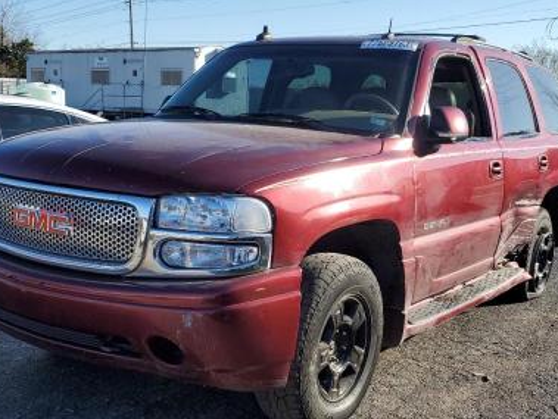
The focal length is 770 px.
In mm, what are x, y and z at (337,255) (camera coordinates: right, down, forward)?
(272, 211, 3556)

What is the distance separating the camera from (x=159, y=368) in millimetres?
3097

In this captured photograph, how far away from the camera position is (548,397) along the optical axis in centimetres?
416

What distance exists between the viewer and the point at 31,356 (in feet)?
14.9

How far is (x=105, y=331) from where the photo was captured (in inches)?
121

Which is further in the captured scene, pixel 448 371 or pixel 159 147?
pixel 448 371

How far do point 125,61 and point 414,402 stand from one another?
28.8 meters

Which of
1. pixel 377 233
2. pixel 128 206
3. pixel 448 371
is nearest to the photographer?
pixel 128 206

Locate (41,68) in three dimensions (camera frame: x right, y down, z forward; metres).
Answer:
(-10.34, -6.17, 34.44)

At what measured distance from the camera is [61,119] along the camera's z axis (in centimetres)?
758

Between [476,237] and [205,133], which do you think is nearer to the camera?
[205,133]

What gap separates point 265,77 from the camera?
4838 mm

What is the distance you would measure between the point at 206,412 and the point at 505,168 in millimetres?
2520

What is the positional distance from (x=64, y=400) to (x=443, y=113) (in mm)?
2444

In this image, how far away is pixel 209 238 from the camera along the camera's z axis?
9.90 feet

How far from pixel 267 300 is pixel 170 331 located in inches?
15.4

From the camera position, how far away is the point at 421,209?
158 inches

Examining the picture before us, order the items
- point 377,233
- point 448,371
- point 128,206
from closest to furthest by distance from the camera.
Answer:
point 128,206 < point 377,233 < point 448,371

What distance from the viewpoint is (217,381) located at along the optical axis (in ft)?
10.1

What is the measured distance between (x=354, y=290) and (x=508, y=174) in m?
2.00

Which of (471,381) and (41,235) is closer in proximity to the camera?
(41,235)

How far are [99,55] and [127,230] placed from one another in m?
30.3

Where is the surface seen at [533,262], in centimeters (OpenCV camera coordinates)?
(203, 42, 609)
